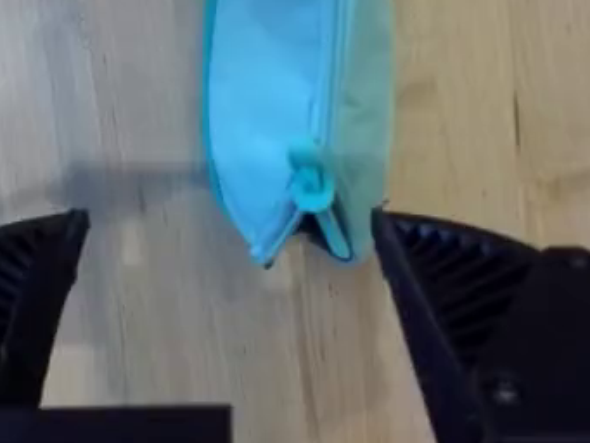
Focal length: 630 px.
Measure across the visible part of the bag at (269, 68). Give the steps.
Physical span ≈ 9.2 cm
Opposite edges: (203, 68), (393, 68)
Span in the image = 393 - 203 = 190 px
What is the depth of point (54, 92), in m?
0.331
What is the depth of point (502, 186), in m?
0.353
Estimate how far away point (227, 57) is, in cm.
29.8
